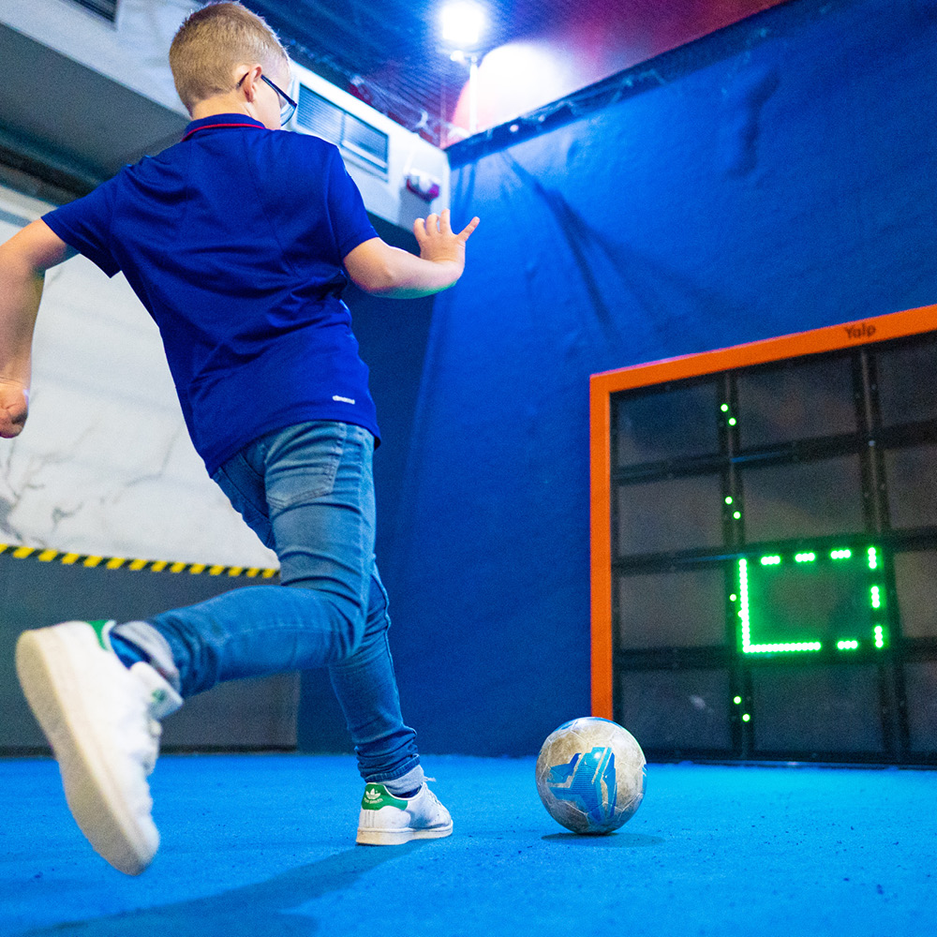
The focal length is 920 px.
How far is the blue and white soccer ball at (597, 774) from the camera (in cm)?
211.7
